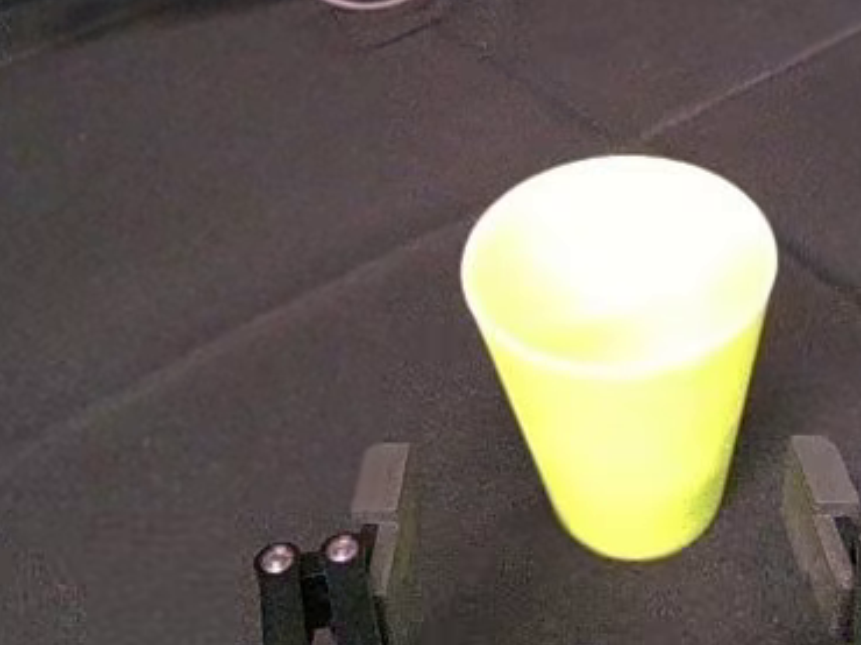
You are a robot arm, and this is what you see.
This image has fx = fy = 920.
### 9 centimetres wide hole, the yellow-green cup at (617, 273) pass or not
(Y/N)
Y.

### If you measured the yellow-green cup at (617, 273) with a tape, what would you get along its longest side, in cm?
It's about 8.8 centimetres long.

